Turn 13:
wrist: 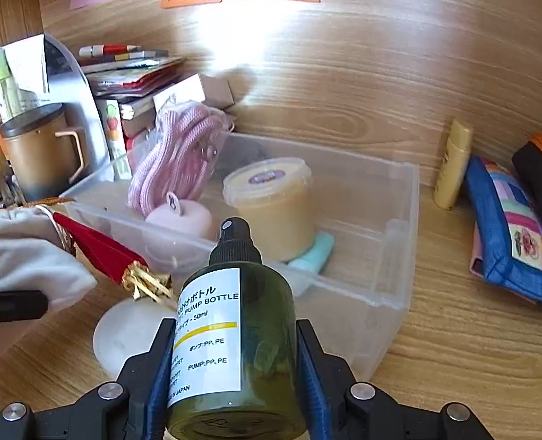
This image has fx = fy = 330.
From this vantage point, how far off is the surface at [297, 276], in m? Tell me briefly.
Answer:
About 0.159m from the camera.
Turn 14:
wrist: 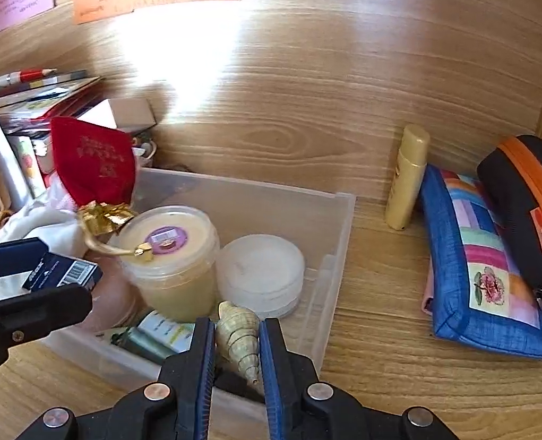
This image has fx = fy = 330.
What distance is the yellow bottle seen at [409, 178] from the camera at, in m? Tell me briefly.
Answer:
Approximately 0.284m.
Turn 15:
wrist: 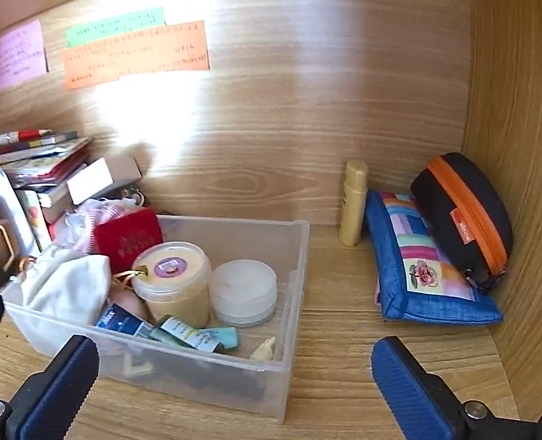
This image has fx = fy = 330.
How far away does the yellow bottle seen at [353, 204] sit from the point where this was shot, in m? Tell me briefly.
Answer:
About 0.372m.
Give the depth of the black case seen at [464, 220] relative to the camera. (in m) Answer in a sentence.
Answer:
It's 0.256m away.
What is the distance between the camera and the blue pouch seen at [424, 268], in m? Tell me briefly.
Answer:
Estimated at 0.269m.
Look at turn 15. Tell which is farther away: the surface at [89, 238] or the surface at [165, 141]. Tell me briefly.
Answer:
The surface at [165, 141].
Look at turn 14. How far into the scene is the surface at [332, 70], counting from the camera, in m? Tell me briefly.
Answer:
Somewhere near 0.294m.
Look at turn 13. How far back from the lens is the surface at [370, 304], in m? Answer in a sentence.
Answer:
Its depth is about 0.147m.
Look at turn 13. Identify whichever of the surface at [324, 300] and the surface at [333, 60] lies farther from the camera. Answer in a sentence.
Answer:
The surface at [333, 60] is further away.
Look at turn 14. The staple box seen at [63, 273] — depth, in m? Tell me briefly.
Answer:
About 0.135m.
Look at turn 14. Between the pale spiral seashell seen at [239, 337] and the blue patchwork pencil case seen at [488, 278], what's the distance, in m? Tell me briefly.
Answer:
Roughly 0.177m.
